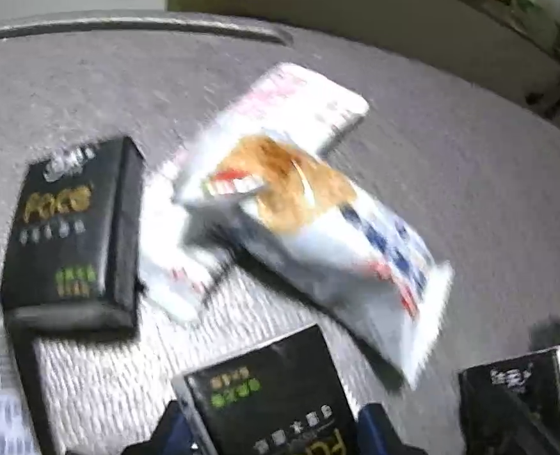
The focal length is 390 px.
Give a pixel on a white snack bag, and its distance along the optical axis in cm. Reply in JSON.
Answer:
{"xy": [327, 231], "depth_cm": 12.6}

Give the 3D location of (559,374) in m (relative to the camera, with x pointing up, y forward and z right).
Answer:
(-0.045, 0.104, 0.099)

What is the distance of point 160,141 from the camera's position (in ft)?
0.534

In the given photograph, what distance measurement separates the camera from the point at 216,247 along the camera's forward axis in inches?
5.48

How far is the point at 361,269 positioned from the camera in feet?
0.416

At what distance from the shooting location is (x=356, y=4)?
2.257ft

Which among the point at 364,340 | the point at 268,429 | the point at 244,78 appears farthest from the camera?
the point at 244,78

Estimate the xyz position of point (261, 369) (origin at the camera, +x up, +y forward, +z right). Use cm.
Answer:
(-3.8, 10.1, -0.5)

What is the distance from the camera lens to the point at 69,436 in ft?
0.333

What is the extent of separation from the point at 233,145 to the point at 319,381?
81 mm

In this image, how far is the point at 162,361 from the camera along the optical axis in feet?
0.406

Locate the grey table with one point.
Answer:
(500, 206)

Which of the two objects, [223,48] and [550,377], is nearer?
[550,377]

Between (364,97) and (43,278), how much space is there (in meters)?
0.179

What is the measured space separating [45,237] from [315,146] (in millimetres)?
114

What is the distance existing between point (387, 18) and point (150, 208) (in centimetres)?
74.8

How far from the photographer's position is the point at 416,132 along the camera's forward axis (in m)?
0.201

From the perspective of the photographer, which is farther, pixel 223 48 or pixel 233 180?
pixel 223 48

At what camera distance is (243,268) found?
0.143 m
